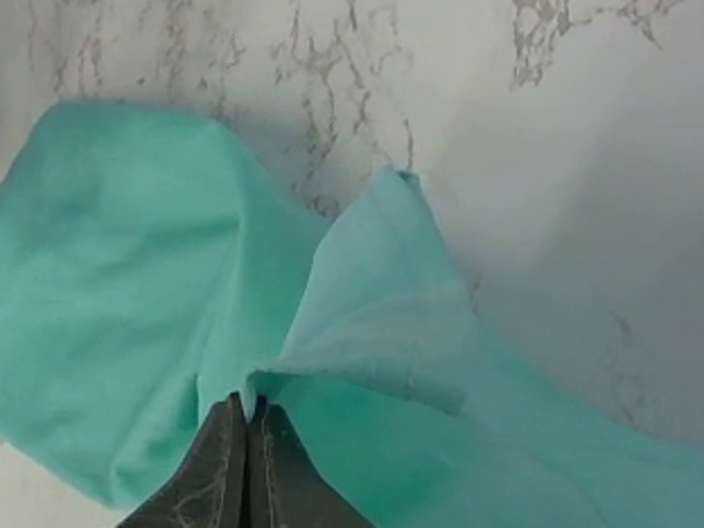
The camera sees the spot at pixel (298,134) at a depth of 16.0 inches.
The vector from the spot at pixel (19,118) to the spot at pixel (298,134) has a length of 6.8 inches.
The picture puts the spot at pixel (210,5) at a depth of 17.0 inches.
